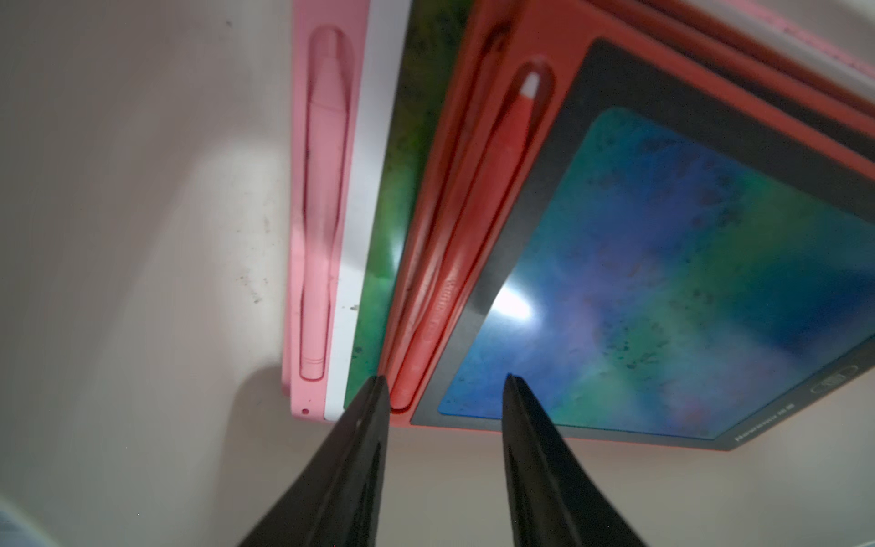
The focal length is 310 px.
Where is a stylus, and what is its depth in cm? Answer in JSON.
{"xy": [506, 147], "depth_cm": 8.1}
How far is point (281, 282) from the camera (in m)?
0.114
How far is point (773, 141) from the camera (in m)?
0.080
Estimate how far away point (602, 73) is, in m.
0.071
